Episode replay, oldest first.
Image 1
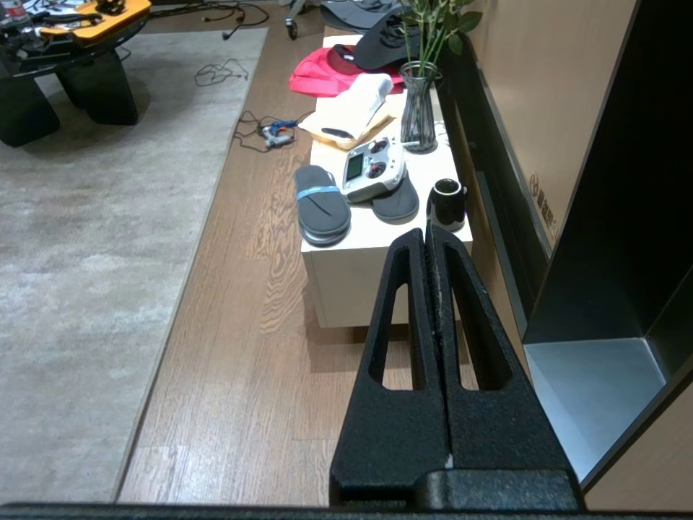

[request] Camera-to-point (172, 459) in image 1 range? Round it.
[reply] about 1.2 meters
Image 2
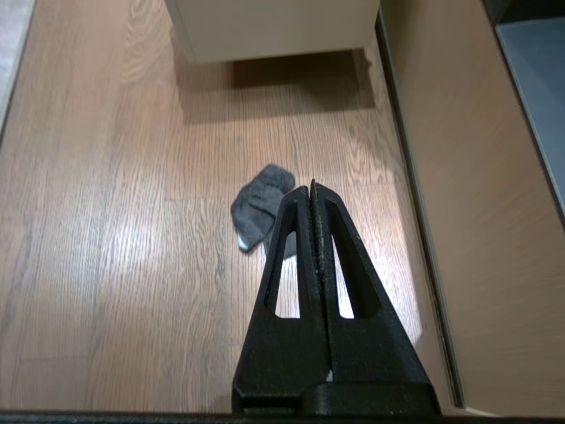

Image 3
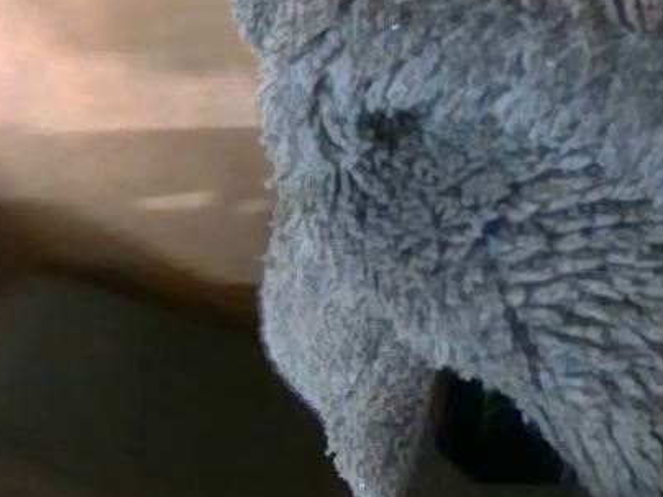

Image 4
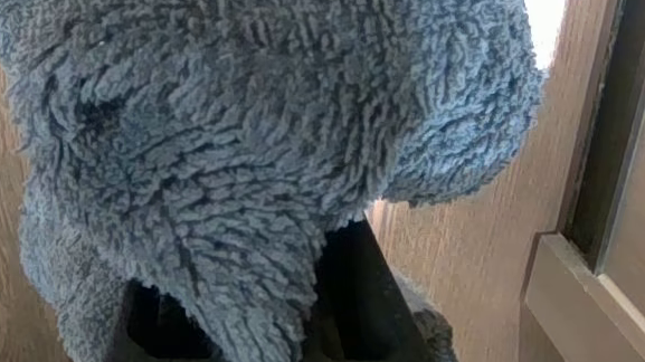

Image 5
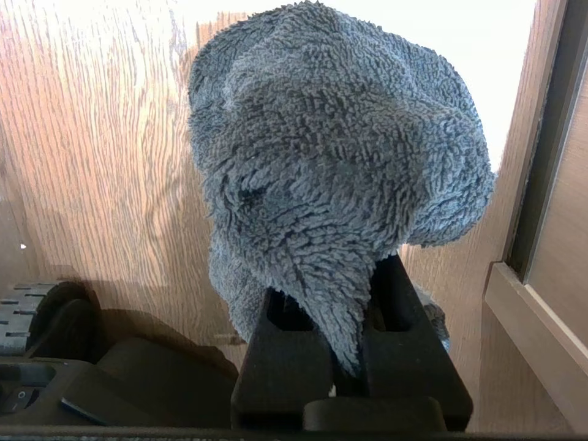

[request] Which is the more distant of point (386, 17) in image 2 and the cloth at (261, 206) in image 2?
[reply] point (386, 17) in image 2
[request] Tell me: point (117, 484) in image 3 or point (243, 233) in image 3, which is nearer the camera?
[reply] point (117, 484) in image 3
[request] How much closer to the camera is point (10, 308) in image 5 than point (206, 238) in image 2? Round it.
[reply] 0.3 meters
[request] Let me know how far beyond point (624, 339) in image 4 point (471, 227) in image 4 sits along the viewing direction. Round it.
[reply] about 0.1 meters
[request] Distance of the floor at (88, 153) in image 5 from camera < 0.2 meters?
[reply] no
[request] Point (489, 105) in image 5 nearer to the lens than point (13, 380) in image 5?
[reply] no
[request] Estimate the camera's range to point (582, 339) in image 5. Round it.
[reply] about 0.4 meters
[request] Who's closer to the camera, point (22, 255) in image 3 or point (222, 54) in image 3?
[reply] point (222, 54) in image 3
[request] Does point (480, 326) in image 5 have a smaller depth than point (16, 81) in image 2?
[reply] yes
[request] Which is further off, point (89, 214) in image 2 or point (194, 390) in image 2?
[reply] point (89, 214) in image 2
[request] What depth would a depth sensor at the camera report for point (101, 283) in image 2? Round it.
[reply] about 0.7 meters
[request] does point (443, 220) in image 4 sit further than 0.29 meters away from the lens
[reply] yes
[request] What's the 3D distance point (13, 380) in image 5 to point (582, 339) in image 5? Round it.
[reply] about 0.5 meters
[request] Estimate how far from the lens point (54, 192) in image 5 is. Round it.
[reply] about 0.5 meters
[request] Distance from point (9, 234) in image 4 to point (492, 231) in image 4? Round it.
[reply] about 0.4 meters
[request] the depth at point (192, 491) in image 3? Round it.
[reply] about 0.4 meters
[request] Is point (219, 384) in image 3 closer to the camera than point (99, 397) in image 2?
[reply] yes
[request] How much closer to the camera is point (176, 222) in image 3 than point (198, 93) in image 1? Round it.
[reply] 1.8 meters
